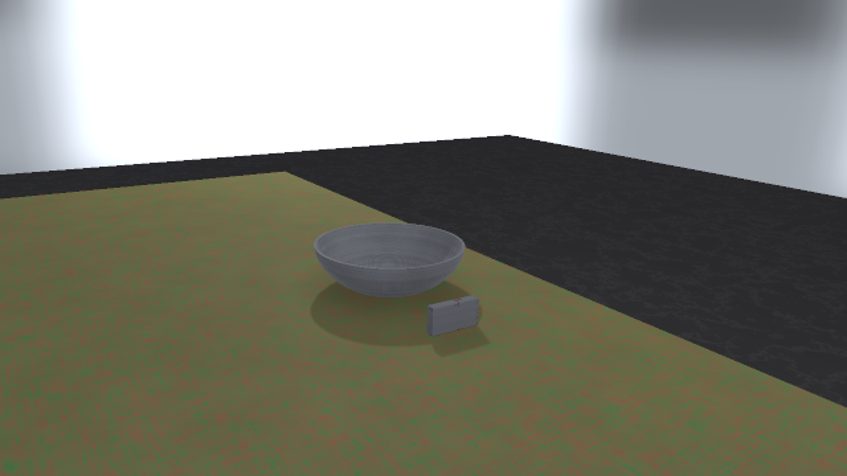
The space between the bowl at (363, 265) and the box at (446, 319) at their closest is 4.3 cm.
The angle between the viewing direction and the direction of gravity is 73 degrees.
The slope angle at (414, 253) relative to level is 45 degrees.
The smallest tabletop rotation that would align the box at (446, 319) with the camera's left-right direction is 33 degrees.
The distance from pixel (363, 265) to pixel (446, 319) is 17.6 cm.
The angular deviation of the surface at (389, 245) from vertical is 38 degrees.
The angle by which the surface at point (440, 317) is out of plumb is 0 degrees.
